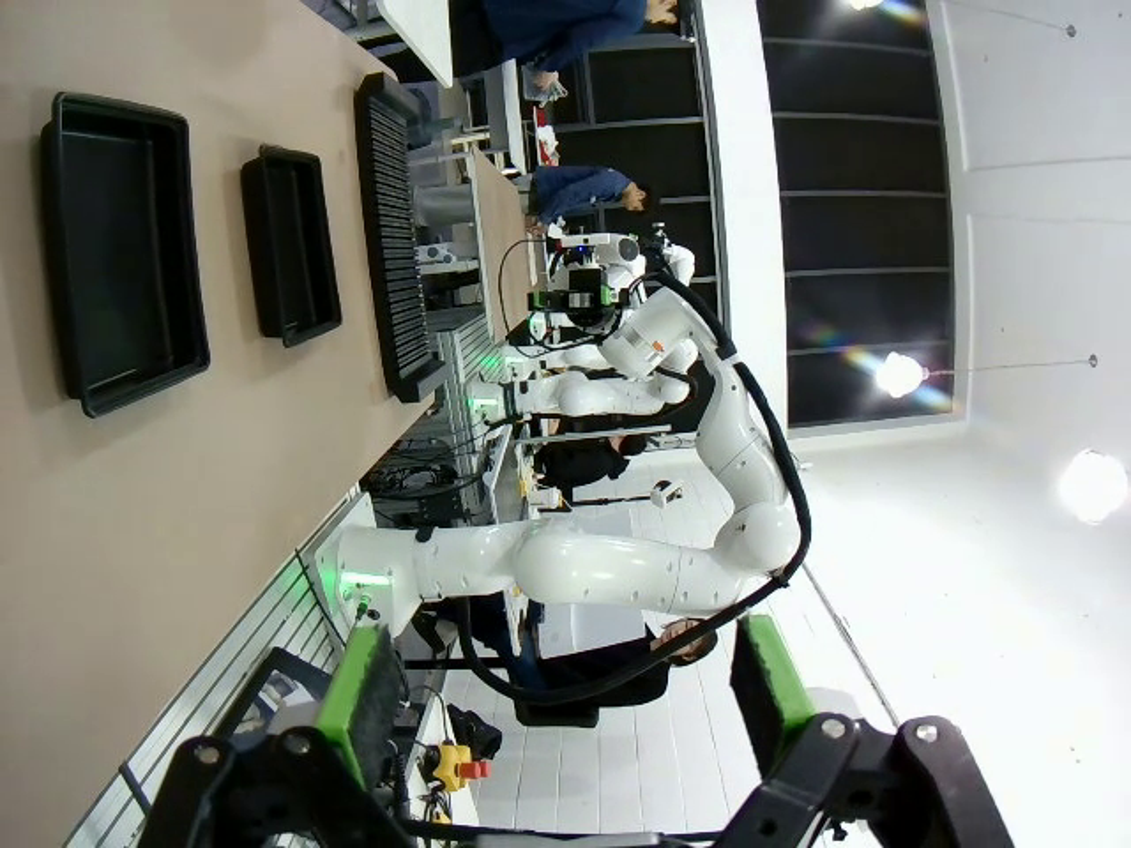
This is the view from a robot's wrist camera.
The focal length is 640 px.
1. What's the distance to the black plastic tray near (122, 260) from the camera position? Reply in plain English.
34.2 cm or so.
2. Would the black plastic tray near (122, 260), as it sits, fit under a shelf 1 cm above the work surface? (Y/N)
N
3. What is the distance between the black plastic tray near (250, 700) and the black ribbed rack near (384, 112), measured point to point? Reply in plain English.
Looks like 81.8 cm.
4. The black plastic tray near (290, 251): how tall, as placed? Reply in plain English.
I'd say 2.7 cm.
